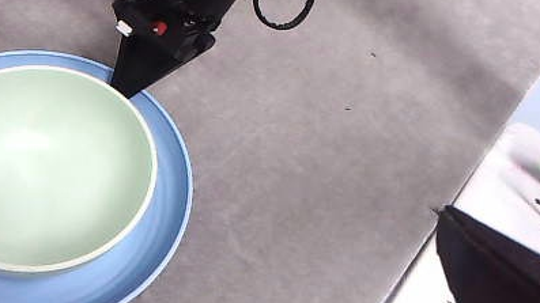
Question: Suppose a half-photo thumbnail must exclude the part of the green bowl at (31, 166). Which half, right or left, should it show? Answer in JSON.
Answer: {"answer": "right"}

Question: A person stands in front of the camera, facing it. Which of their hands, right or left, is nearer to the blue plate at (172, 194)? Answer in JSON.
Answer: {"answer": "right"}

